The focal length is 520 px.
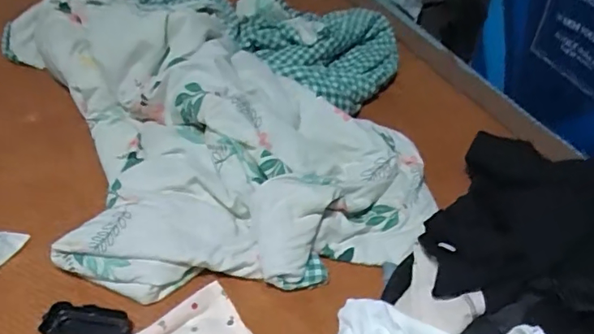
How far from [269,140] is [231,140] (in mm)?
71

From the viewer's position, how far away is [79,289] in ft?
2.475

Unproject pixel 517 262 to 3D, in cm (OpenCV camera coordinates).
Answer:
(29.8, 12.8, 68.2)

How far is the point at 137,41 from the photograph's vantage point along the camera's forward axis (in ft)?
3.416

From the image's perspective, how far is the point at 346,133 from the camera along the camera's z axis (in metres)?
0.957

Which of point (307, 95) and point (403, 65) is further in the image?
point (403, 65)

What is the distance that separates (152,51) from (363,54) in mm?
485

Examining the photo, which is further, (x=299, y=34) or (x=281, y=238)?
(x=299, y=34)

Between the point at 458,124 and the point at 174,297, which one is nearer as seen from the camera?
the point at 174,297

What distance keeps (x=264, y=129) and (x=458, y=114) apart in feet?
1.274

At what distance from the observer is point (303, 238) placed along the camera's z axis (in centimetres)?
77.6

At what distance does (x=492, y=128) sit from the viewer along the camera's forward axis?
970 millimetres

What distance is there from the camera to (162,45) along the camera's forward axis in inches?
39.38

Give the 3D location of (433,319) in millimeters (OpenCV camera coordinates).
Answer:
(178, 199, 661)

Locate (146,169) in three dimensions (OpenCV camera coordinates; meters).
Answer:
(-0.250, 0.005, 0.890)

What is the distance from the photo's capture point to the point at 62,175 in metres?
0.895

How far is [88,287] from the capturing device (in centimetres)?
75.7

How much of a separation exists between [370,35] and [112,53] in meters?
0.602

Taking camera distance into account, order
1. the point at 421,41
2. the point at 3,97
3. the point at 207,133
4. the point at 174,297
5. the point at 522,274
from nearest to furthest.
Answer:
the point at 522,274
the point at 174,297
the point at 207,133
the point at 3,97
the point at 421,41

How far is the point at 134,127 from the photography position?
1021 millimetres

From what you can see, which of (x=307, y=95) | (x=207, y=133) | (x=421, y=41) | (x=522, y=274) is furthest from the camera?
(x=421, y=41)

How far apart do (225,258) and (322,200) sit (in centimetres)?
16.9

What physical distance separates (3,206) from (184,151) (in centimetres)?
31.3
